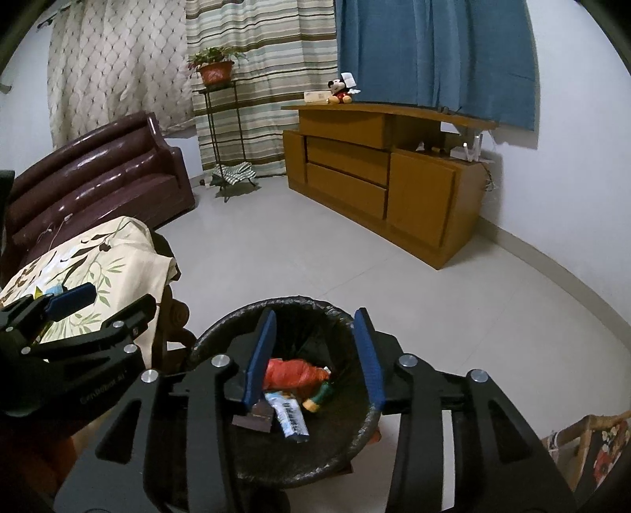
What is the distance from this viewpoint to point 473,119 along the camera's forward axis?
77.7cm

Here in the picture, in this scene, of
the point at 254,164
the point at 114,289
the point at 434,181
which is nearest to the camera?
the point at 114,289

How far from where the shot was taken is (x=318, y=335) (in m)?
0.33

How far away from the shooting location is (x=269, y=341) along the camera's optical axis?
3.91 inches

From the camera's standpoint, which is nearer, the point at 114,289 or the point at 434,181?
the point at 114,289

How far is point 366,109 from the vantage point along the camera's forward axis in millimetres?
913

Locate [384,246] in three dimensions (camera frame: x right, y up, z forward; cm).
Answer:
(36.0, 4.2, 123.3)

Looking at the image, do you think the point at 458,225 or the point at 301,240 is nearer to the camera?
the point at 458,225

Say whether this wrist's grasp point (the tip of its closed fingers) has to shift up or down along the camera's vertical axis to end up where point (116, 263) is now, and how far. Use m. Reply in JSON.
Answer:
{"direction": "up", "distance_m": 0.025}

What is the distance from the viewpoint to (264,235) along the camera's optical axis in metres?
1.41

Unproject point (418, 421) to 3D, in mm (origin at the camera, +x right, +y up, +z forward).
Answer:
(27, -44, 49)

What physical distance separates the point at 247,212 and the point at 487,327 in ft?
5.21

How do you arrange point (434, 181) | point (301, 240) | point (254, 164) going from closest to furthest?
1. point (434, 181)
2. point (301, 240)
3. point (254, 164)

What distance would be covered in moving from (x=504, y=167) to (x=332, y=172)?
1.03 m

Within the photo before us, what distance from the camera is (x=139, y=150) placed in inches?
64.59

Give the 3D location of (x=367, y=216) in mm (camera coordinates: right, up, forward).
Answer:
(291, 214, 1325)

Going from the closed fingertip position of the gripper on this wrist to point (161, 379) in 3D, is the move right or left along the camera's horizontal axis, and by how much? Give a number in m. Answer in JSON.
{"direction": "left", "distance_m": 0.051}

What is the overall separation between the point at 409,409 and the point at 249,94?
228.5 cm

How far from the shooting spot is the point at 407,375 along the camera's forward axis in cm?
6.9

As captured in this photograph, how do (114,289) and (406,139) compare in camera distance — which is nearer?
(114,289)

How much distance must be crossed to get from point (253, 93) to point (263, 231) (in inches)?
51.66

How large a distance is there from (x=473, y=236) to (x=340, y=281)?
91.0 centimetres

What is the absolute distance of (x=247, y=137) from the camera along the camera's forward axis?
6.260 feet

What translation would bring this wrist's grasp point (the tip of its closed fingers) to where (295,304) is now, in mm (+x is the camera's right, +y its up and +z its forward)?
(-28, -30, 195)

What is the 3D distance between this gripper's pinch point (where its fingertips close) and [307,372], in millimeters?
212

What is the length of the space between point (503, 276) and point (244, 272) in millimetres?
1328

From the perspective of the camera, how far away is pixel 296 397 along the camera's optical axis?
28.9 centimetres
